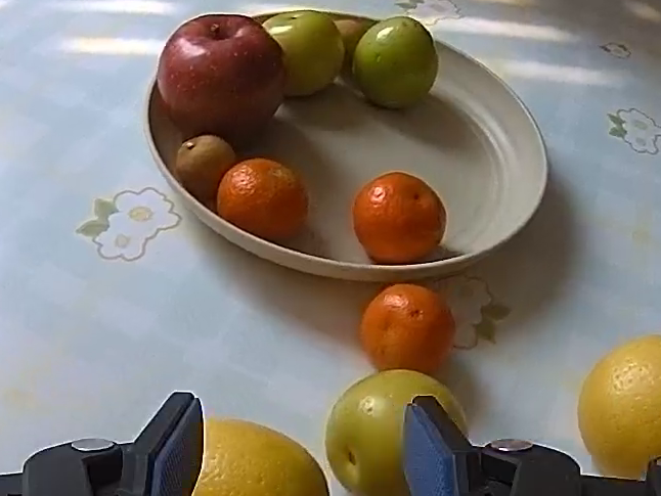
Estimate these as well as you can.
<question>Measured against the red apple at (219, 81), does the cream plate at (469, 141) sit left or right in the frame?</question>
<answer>Right.</answer>
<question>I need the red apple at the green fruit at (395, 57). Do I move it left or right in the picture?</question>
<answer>Right.</answer>
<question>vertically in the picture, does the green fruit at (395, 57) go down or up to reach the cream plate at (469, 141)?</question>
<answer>Down.</answer>
